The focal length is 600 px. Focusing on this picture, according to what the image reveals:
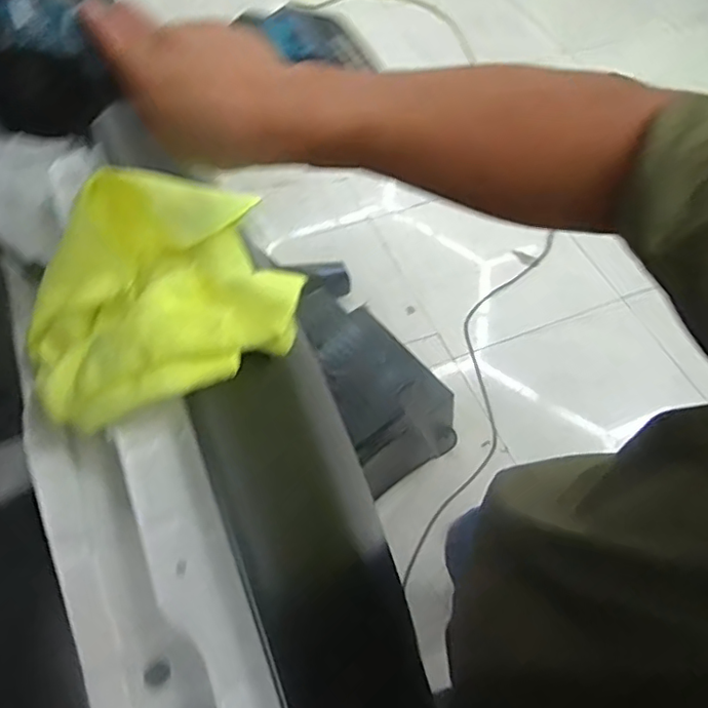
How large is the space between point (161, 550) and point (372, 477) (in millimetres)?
1121

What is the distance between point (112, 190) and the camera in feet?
1.396

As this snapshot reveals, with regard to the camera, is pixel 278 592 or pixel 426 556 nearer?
pixel 278 592

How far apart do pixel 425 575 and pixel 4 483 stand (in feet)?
3.185

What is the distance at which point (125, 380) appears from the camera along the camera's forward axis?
1.330ft

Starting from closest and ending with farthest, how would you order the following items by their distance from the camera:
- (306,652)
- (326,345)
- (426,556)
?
1. (306,652)
2. (326,345)
3. (426,556)

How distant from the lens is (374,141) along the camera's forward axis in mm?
348

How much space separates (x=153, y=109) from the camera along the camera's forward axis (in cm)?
35.5

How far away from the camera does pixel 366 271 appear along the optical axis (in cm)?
182.8

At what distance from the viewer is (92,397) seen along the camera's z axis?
1.357 feet

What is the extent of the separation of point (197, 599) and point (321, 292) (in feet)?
3.218

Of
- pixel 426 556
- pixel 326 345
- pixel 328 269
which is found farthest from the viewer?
pixel 328 269

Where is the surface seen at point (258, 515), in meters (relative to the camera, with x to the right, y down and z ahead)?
(-0.064, 0.108, 0.398)

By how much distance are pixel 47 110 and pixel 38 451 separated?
259 millimetres

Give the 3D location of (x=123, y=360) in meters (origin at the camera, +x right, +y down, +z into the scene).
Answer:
(-0.155, 0.004, 0.400)

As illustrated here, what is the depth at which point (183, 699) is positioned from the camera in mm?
417

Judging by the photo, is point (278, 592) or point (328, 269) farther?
point (328, 269)

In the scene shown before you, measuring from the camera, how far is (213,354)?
41.0cm

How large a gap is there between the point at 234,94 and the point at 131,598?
35.8cm

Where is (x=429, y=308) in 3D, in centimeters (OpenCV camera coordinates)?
(23.3, -14.1, 183.9)

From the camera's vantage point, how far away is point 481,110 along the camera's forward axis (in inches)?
12.86

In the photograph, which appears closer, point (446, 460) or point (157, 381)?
point (157, 381)

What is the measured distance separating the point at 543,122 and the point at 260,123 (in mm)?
159
